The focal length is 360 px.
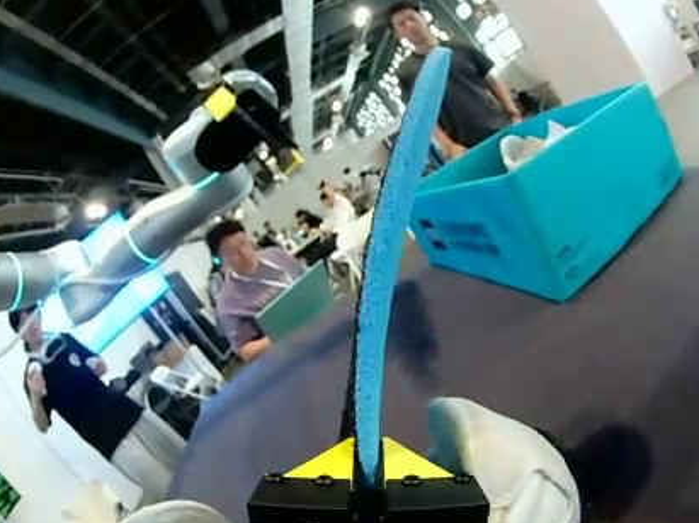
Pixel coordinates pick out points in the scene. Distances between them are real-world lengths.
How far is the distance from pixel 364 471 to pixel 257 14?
247.55 inches

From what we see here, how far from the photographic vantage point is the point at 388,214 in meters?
0.091

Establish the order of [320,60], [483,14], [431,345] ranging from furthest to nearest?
[320,60] → [483,14] → [431,345]

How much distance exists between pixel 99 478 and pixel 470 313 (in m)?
3.464

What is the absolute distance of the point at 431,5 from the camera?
18.931 ft

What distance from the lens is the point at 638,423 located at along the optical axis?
147mm

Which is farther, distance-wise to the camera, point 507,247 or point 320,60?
point 320,60

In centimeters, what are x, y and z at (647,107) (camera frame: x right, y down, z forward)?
(35.4, -20.7, 29.6)

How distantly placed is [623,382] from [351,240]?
7.106ft

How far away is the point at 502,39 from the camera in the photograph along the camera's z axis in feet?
17.040

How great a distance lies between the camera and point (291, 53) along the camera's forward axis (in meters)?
5.573

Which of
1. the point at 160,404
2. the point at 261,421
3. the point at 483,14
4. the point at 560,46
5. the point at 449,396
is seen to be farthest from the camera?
the point at 483,14

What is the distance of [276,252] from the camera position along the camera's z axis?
1940 mm

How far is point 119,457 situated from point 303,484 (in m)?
1.801

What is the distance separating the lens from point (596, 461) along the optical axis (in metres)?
0.149

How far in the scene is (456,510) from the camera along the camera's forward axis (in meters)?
0.064

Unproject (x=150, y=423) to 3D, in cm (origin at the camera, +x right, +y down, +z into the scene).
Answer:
(-101.4, 76.9, 145.5)

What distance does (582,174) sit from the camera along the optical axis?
0.942 ft

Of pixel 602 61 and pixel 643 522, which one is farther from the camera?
pixel 602 61

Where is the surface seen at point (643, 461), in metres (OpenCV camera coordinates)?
(0.164, 0.105, 0.124)

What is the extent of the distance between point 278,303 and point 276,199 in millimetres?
5698

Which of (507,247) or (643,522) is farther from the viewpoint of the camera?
(507,247)

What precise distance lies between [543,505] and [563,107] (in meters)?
0.583
